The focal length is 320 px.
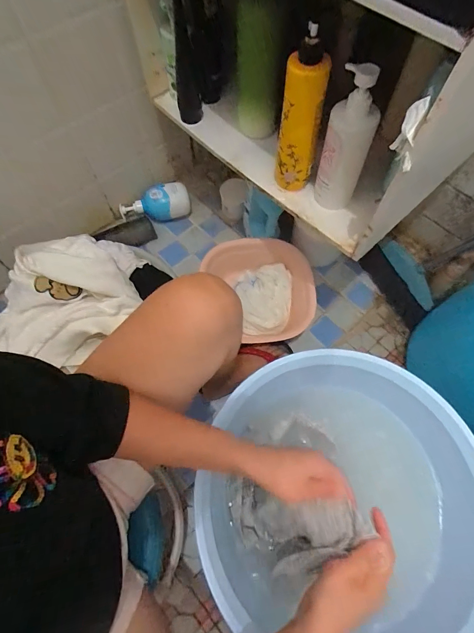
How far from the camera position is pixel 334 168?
511 millimetres

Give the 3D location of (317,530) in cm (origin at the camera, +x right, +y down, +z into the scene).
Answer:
(9.6, 25.3, 38.4)

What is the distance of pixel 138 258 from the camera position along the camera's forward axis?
0.731 metres

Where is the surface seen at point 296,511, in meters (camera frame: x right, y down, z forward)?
(0.072, 0.238, 0.397)

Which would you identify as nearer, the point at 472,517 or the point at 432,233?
the point at 472,517

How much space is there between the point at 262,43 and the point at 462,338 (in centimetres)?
70.6

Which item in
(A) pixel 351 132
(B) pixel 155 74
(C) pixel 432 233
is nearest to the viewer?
(A) pixel 351 132

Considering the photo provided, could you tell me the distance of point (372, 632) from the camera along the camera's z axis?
1.377 feet

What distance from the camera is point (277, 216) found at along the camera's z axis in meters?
0.779

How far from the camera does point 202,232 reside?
948mm

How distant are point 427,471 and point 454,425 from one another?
95 mm

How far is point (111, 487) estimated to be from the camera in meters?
0.421

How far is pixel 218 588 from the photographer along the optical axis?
0.389m

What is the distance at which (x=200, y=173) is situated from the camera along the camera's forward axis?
1.035 meters

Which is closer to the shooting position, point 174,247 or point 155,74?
point 155,74

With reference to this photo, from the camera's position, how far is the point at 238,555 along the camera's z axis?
456 millimetres

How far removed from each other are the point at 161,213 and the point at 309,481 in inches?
31.50

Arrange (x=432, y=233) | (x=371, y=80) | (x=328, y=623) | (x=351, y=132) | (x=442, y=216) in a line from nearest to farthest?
1. (x=328, y=623)
2. (x=371, y=80)
3. (x=351, y=132)
4. (x=442, y=216)
5. (x=432, y=233)

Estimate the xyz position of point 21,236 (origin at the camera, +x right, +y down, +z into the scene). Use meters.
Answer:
(-0.518, -0.191, 0.781)

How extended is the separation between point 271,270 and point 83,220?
510 mm

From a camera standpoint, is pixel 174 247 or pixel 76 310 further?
pixel 174 247

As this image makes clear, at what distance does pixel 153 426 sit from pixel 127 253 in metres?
0.482

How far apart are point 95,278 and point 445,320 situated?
74.5 centimetres
